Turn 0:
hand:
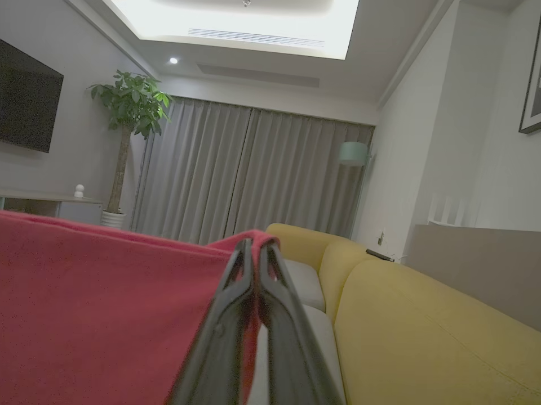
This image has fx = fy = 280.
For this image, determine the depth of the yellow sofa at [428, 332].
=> I'd estimate 0.54m.
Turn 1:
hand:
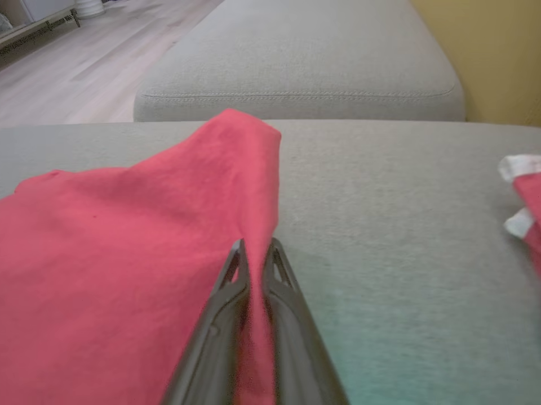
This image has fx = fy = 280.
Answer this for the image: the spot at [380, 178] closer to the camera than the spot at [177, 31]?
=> yes
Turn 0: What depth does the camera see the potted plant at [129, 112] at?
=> 2.98m from the camera.
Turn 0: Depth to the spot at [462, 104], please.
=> The spot at [462, 104] sits about 1.58m away.
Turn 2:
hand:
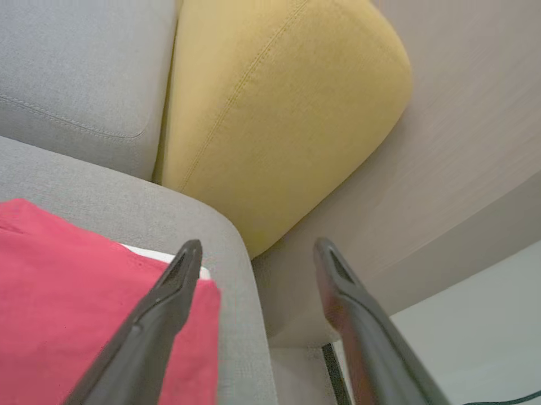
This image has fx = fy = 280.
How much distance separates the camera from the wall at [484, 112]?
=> 0.41m from the camera.
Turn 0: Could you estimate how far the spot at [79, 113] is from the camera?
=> Roughly 2.71m.
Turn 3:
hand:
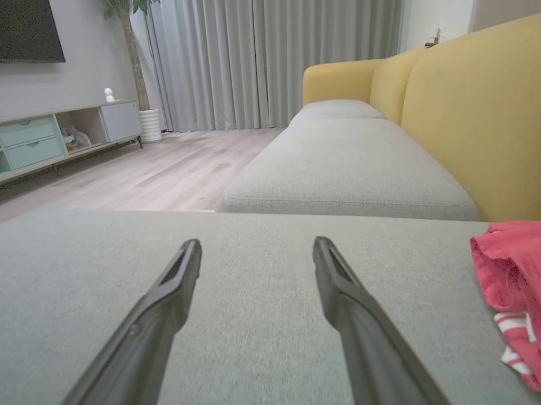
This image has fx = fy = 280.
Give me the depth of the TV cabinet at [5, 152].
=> The depth is 1.64m.
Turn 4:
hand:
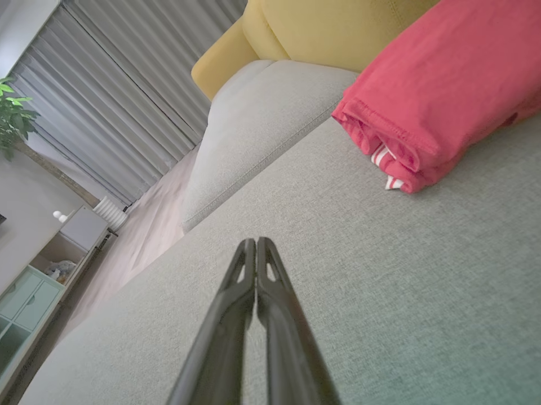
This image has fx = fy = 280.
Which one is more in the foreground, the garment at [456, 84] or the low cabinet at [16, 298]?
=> The garment is the nearer one.
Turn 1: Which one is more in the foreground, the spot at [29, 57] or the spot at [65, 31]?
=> the spot at [29, 57]
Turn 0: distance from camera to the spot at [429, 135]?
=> Maybe 1.64m.
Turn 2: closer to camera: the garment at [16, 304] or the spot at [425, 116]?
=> The garment at [16, 304] is closer to the camera.
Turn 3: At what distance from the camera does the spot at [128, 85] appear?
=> It's 3.21m away.
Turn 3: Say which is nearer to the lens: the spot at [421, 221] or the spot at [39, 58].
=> The closer one is the spot at [421, 221].
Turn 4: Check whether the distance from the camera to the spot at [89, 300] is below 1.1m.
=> no
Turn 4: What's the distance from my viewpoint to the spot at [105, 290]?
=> The camera is 1.87m from the spot at [105, 290].
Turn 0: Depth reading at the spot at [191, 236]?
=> Depth: 3.63m.
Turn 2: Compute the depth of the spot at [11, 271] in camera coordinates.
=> Its depth is about 0.16m.
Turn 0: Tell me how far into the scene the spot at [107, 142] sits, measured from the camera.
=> Its depth is about 3.15m.
